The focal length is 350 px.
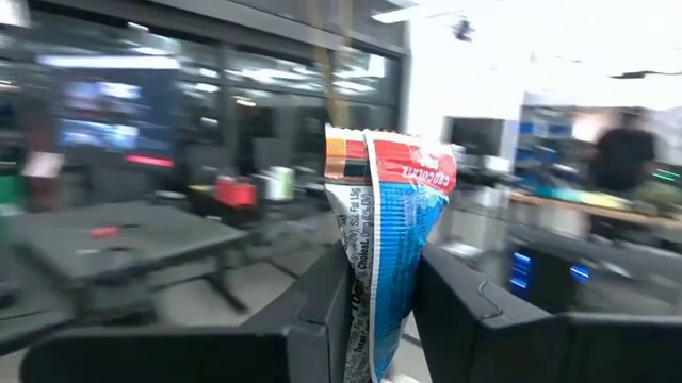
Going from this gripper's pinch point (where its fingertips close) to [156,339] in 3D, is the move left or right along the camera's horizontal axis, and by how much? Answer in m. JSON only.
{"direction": "left", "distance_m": 0.030}

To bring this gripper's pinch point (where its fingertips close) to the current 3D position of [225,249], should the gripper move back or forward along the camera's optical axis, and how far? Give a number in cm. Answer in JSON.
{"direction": "forward", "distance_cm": 95.4}

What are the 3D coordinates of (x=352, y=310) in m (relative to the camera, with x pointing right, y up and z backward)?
(0.001, -0.031, -0.090)

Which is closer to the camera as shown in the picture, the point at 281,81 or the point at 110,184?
the point at 110,184

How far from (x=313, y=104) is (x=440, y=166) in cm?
418.1

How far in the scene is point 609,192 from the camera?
8.614ft

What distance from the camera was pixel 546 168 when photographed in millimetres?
3040

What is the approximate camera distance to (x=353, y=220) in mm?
85

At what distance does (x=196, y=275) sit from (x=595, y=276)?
10.203 feet

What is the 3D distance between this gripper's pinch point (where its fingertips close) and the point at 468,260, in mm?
3536

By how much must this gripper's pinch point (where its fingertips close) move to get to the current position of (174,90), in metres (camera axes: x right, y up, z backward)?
(-0.460, 0.281, -0.783)

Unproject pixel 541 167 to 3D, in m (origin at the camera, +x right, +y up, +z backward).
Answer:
(1.733, 0.215, -3.064)

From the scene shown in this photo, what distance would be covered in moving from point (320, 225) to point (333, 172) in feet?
14.622

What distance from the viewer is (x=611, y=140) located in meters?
2.722

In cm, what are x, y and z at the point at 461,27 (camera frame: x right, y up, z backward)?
(128.8, 185.2, -386.4)

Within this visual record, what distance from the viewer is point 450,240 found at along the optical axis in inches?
144.03

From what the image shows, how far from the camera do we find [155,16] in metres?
2.938

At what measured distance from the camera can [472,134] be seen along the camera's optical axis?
10.447ft

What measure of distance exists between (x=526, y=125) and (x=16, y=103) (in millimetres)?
4233

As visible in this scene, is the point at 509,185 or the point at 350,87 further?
the point at 350,87

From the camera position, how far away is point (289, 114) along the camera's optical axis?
12.948 feet

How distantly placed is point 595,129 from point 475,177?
1051 millimetres

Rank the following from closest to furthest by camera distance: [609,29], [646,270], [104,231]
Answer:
1. [104,231]
2. [646,270]
3. [609,29]

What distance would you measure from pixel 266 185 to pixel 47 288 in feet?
5.429

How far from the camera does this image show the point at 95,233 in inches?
38.52

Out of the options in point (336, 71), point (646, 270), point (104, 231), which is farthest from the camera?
point (336, 71)

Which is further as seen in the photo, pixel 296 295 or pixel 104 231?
pixel 104 231
